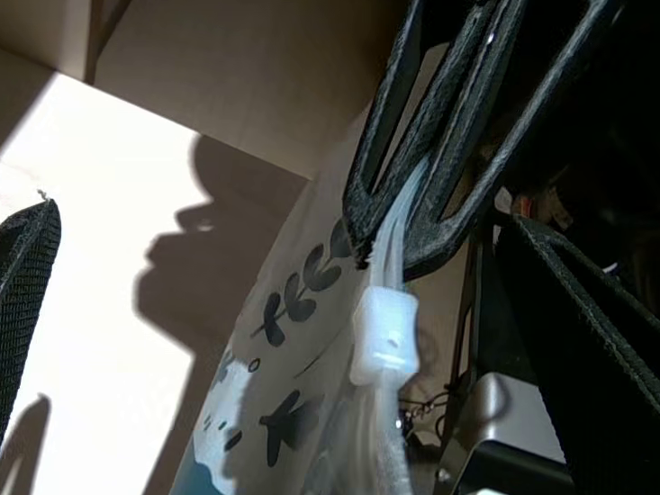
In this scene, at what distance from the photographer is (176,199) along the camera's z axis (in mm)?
312

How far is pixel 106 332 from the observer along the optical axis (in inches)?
10.25

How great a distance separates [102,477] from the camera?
23.0 centimetres

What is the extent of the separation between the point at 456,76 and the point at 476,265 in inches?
16.42

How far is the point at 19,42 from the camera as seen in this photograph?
30.4 cm

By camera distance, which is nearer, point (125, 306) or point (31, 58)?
point (125, 306)

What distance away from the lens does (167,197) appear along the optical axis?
0.31m

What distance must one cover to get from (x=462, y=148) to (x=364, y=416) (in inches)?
2.00

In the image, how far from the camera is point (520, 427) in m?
0.44

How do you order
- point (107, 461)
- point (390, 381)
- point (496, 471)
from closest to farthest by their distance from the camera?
1. point (390, 381)
2. point (107, 461)
3. point (496, 471)

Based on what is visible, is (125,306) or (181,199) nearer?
(125,306)

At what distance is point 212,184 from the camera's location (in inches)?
12.88

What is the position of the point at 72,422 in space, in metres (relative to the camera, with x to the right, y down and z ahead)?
(-0.109, 0.075, 0.235)

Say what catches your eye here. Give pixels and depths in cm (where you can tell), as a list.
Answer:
- bag [287, 345]
- slider [383, 334]: 8.1 cm

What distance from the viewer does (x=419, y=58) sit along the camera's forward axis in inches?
4.71

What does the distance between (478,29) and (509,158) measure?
25 mm

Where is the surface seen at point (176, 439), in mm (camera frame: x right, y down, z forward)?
(-68, 85, 252)
